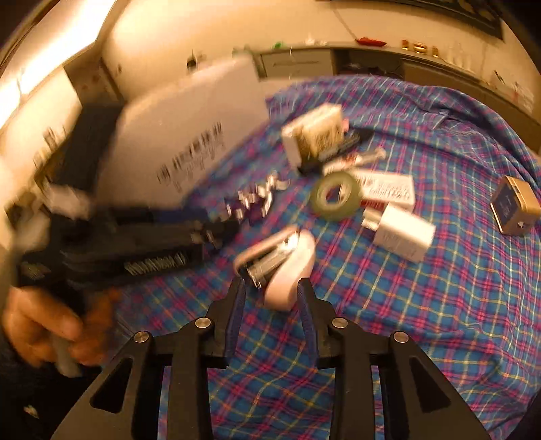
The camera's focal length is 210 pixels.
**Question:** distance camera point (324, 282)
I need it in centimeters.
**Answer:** 14.6cm

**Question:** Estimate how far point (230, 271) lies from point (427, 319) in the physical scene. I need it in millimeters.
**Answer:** 160mm

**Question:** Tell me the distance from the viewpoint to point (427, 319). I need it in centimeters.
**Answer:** 10.5cm

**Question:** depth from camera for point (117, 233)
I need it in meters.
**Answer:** 0.093m

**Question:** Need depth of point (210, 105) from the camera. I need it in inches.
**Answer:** 8.3in

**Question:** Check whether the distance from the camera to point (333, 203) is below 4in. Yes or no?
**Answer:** No

